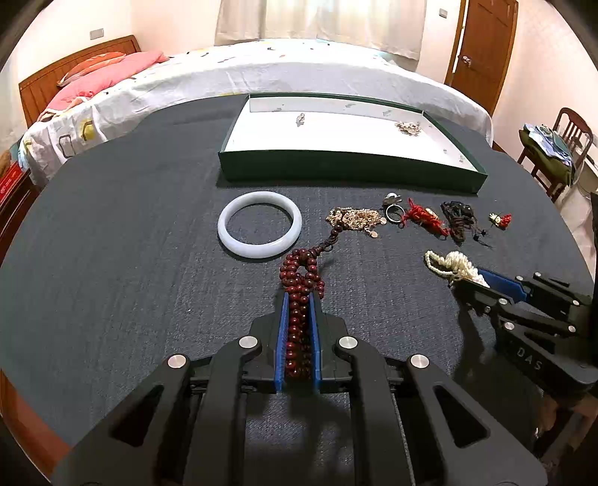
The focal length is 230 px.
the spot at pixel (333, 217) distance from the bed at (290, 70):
0.490 metres.
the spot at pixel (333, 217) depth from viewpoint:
0.193 metres.
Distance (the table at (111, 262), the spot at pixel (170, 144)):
0.207 metres.
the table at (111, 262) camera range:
0.156 metres.
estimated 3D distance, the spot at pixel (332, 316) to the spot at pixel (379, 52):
2.119 metres.
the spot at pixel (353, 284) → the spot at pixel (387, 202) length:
0.093 metres.
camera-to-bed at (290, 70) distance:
0.462 metres.
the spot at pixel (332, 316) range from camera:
0.096 metres.
